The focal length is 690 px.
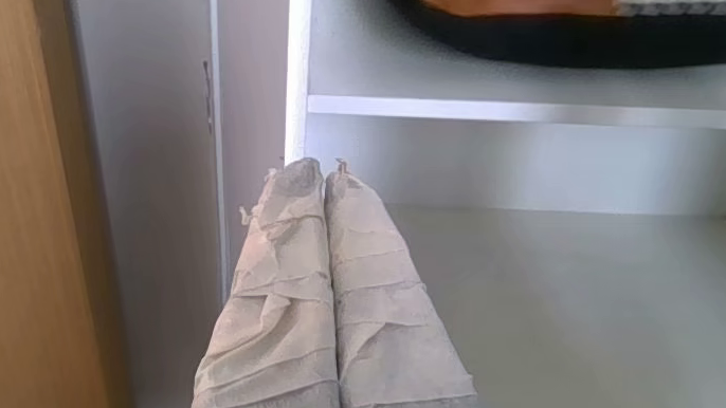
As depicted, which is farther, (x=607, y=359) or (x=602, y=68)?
(x=607, y=359)

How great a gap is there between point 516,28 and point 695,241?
766mm

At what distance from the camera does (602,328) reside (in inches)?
39.47

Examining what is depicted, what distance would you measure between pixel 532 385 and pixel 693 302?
0.312m

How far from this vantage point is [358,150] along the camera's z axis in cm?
108.5

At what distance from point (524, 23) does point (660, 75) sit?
140 millimetres

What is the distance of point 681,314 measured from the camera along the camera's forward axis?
1.042m

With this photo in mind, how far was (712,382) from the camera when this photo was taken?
3.122 ft

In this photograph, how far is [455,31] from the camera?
21.94 inches

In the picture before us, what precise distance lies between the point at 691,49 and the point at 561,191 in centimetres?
60.4

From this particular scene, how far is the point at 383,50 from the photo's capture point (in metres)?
0.610

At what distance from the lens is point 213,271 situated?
495 mm

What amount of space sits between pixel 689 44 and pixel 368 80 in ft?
0.823

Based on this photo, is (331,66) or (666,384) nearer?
(331,66)

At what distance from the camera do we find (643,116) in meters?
0.570

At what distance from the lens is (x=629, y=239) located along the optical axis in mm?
1169

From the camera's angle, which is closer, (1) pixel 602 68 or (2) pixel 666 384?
(1) pixel 602 68

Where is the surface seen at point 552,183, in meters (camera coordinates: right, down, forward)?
(0.294, -0.032, 1.176)

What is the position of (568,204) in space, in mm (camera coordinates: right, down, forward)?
(326, 2, 1205)

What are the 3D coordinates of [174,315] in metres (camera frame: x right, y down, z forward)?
(-0.146, 0.086, 0.518)

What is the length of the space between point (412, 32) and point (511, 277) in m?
0.519
